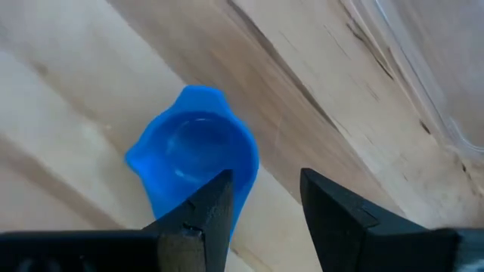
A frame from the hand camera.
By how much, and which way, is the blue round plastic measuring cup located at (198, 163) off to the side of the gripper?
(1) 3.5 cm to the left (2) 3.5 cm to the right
1
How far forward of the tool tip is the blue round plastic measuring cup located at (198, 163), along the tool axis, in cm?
1.6 cm
